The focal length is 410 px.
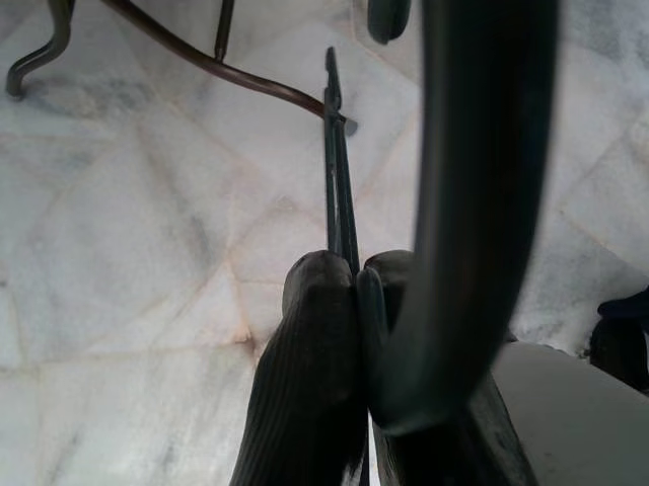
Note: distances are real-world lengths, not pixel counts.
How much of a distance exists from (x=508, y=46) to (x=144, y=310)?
66.3 centimetres

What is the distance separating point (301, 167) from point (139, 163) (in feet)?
0.869

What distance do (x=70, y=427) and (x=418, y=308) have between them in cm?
74.1

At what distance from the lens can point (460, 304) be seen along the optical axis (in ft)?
0.223

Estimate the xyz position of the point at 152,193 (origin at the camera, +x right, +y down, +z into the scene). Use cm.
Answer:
(-28.4, -7.9, 65.0)

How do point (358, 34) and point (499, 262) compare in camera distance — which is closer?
point (499, 262)

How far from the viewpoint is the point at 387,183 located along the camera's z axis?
24.57 inches

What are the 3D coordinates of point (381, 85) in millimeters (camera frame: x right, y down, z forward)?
(81, -248, 640)

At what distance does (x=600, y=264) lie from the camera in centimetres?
59.2

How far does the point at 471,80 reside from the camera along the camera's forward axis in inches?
2.66

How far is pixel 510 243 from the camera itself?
70 millimetres

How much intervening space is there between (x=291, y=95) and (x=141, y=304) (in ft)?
1.281

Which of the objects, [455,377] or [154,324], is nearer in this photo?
[455,377]

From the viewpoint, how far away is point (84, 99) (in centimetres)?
67.4

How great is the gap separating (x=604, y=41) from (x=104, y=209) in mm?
824

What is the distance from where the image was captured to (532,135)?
3.29 inches

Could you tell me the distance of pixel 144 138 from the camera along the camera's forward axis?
660 mm

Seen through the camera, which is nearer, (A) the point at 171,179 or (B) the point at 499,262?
(B) the point at 499,262

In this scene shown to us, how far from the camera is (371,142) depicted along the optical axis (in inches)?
24.88

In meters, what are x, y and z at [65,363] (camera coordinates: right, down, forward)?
(-0.414, 0.189, 0.633)

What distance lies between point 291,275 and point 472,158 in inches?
2.03
